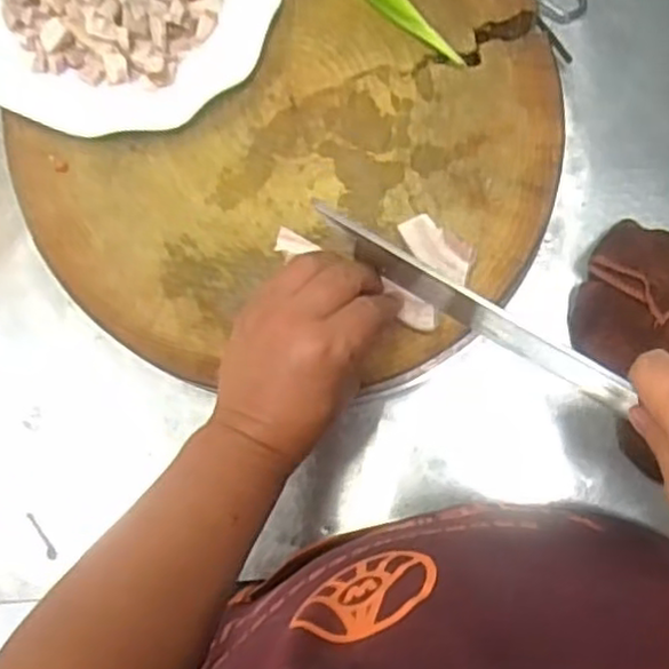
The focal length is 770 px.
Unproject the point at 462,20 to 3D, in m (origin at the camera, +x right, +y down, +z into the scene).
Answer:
(0.092, -0.211, 0.559)

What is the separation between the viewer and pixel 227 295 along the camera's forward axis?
0.550 m

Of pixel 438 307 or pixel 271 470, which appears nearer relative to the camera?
pixel 271 470

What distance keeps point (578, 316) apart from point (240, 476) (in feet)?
0.950

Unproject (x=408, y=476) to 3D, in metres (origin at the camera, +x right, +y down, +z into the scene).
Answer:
(0.065, 0.124, 0.658)

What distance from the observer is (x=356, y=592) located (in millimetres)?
327

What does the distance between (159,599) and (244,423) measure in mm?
117

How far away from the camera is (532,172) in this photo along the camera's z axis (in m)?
0.531

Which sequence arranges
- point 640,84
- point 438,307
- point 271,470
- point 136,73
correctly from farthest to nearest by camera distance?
1. point 640,84
2. point 136,73
3. point 438,307
4. point 271,470

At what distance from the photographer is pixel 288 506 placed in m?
0.594

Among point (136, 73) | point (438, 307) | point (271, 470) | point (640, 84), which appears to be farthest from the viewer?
point (640, 84)

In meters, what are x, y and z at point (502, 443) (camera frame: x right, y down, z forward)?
(0.152, 0.098, 0.675)

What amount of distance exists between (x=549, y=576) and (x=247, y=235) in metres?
0.334

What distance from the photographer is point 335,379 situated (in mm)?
458

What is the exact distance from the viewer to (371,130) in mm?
560

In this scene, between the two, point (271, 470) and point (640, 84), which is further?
point (640, 84)

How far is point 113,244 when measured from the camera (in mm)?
563

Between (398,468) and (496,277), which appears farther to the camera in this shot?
(398,468)

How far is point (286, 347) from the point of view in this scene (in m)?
0.452

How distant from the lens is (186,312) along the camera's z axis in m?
0.548

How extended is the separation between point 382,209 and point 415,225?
32 millimetres

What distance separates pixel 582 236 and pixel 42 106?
382 mm

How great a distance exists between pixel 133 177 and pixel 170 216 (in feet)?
0.117
